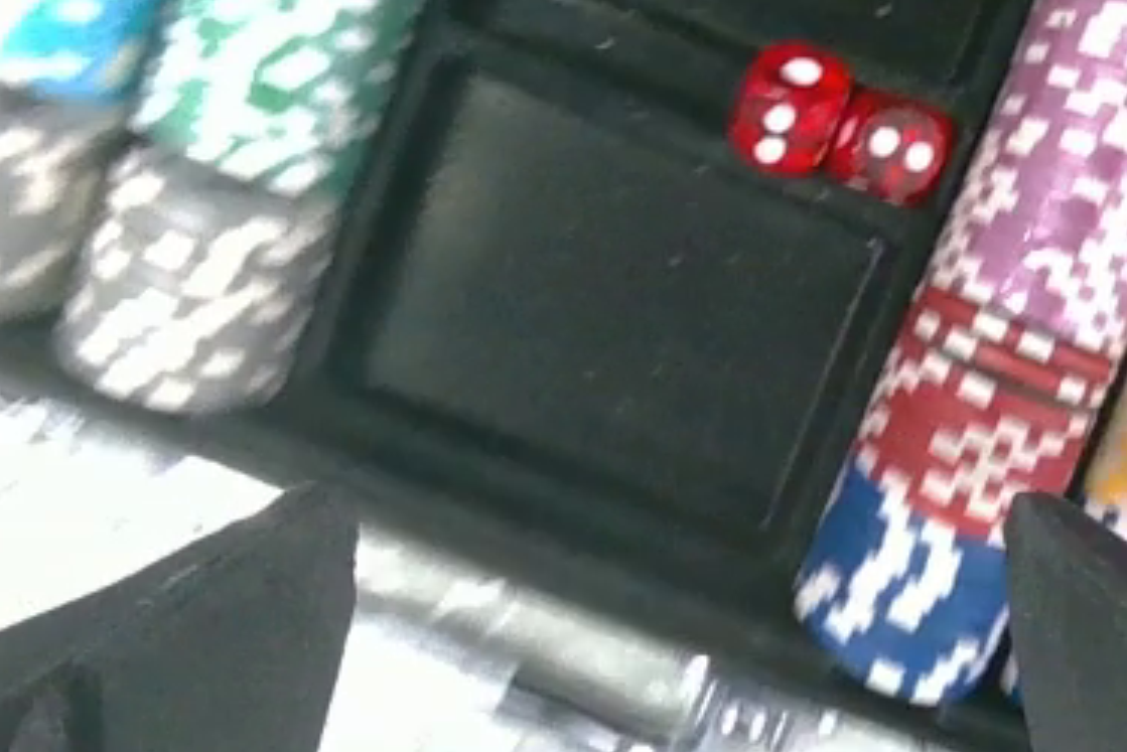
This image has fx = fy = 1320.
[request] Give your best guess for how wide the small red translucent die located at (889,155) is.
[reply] 2.0 centimetres
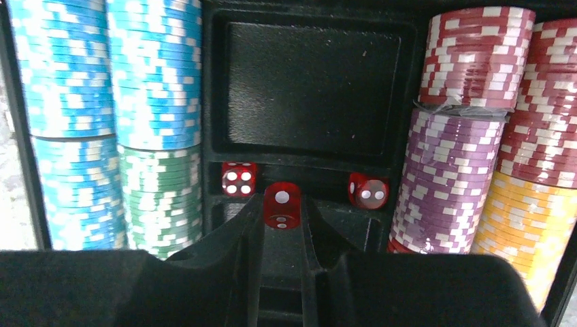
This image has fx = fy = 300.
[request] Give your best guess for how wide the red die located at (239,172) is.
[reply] 1.8 centimetres
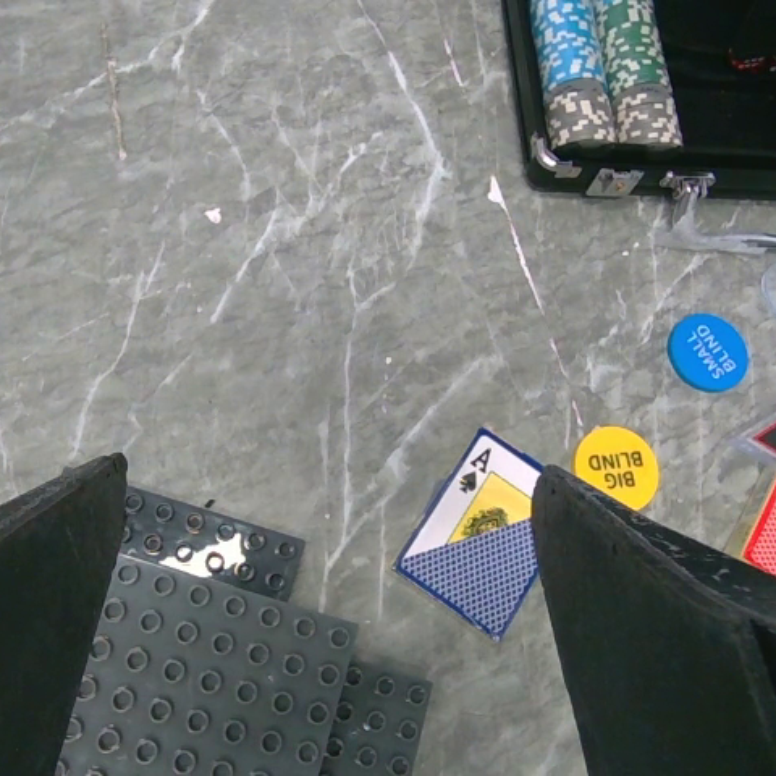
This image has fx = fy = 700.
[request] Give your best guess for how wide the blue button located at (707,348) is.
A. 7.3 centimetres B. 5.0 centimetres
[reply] B
